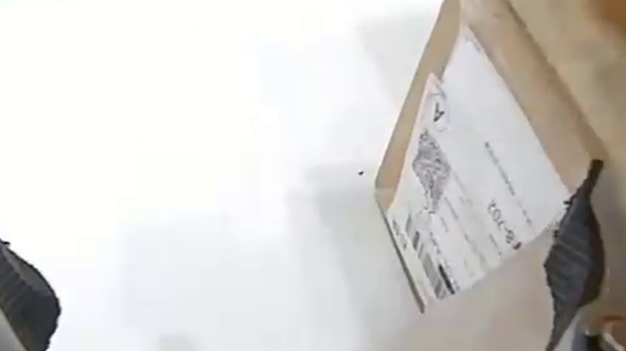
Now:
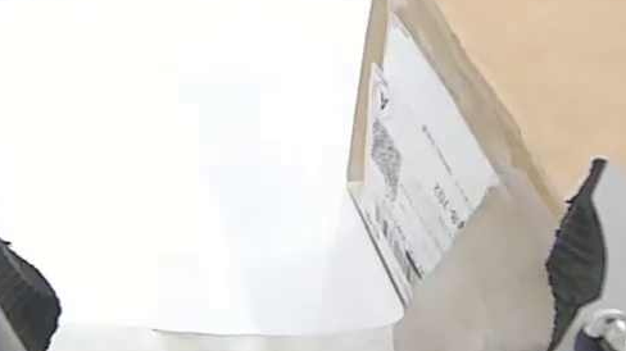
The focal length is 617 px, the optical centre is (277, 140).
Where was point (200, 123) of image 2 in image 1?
[193, 141]
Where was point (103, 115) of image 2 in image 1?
[89, 131]
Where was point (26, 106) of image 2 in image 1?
[6, 120]
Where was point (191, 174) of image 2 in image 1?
[186, 197]
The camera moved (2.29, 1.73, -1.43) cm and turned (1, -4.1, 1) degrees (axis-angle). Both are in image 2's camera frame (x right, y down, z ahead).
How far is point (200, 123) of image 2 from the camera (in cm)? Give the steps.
In image 1: (193, 141)
Lens distortion: small
Corrected for the turn = (193, 141) rotated by (-1, 4.1, -1) degrees = (238, 153)
Disparity in x = 238 - 200 = 38 px
Pixels from centre = 238 - 277 = -39 px
Depth = (focal length * move right - pixels from centre * move ahead) / disparity = (617 * 2.29 - (-39) * (-1.43)) / 38 = (1412.93 - 55.77) / 38 = 1357.16 / 38 = 35.7 cm
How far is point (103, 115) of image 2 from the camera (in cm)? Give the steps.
In image 1: (89, 131)
Lens distortion: small
Corrected for the turn = (89, 131) rotated by (-1, 4.1, -1) degrees = (136, 145)
Disparity in x = 136 - 103 = 33 px
Pixels from centre = 136 - 277 = -141 px
Depth = (focal length * move right - pixels from centre * move ahead) / disparity = (617 * 2.29 - (-141) * (-1.43)) / 33 = (1412.93 - 201.63) / 33 = 1211.3 / 33 = 36.7 cm
